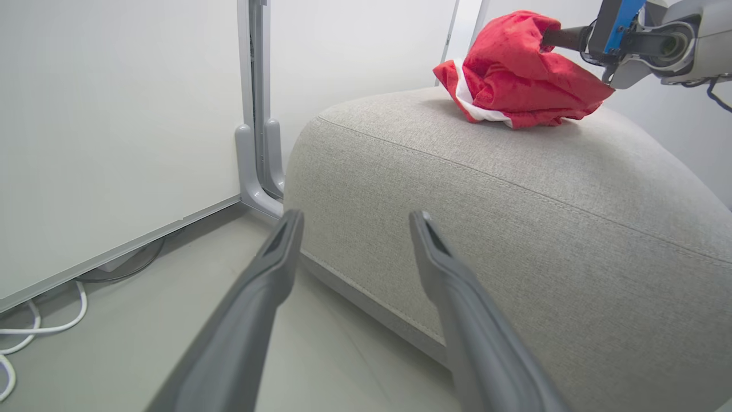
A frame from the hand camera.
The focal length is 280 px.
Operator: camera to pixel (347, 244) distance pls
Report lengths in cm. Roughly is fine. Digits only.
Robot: 39
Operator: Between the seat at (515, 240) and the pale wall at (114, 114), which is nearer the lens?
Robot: seat
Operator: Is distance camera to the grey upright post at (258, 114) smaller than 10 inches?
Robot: nope
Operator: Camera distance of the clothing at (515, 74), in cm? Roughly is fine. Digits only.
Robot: 32
